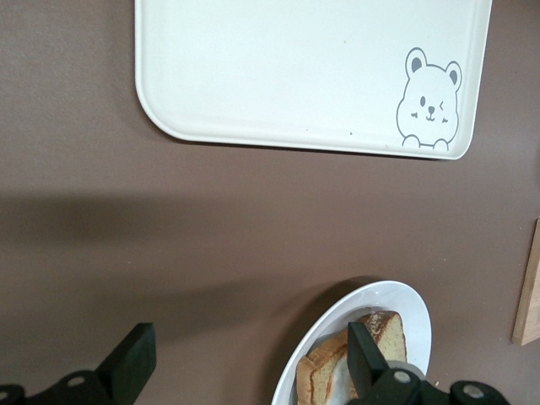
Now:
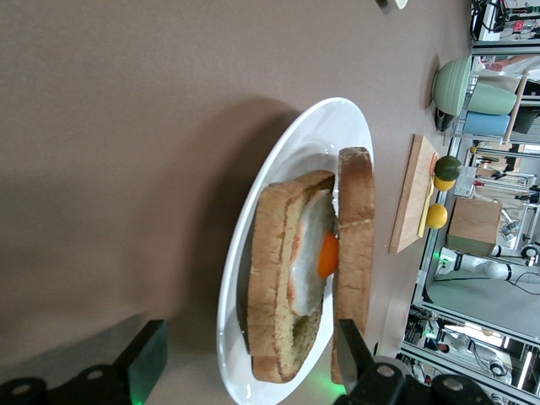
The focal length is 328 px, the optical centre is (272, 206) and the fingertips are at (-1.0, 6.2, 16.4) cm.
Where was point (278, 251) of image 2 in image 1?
[309, 399]
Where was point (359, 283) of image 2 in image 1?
out of view
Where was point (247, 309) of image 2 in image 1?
out of view
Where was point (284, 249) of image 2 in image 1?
[316, 395]
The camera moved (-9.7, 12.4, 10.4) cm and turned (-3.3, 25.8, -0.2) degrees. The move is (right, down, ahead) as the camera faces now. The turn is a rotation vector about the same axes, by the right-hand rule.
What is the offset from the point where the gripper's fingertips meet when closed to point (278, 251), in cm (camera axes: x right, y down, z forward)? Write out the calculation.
In image 1: (309, 399)
Lens distortion: small
With the camera's turn undone = (309, 399) rotated by (3.3, -25.8, 0.2) degrees = (157, 383)
Shift in y = 383 - 251 = 132 px
Pixels from centre = 383 - 206 = 177 px
Depth = (focal length × move down - pixels from centre × move ahead) / shift = (328 × 12.4 - 177 × 10.4) / 132 = (4067.2 - 1840.8) / 132 = 2226.4 / 132 = 16.9 cm
Right of the camera = (x - centre x) × depth / focal length = (278 - 272) × 16.9 / 328 = 0.3 cm
Down from the camera = (y - centre y) × depth / focal length = (251 - 206) × 16.9 / 328 = 2.3 cm
Offset = (right, down, depth) - fingertips = (0.3, 2.3, 16.9) - (-1.0, 6.2, 16.4) = (1.3, -3.9, 0.5) cm
If I closed now, would that point be between the fingertips? no
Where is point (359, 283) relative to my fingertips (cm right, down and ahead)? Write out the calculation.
In image 1: out of view, so can't triangulate
Depth by eye ≈ 18.7 cm
Right of the camera = (x - centre x) × depth / focal length = (359 - 272) × 18.7 / 328 = 5.0 cm
Down from the camera = (y - centre y) × depth / focal length = (283 - 206) × 18.7 / 328 = 4.4 cm
Offset = (right, down, depth) - fingertips = (5.0, 4.4, 18.7) - (-1.0, 6.2, 16.4) = (6.0, -1.8, 2.3) cm
If I closed now, would that point be between the fingertips? no
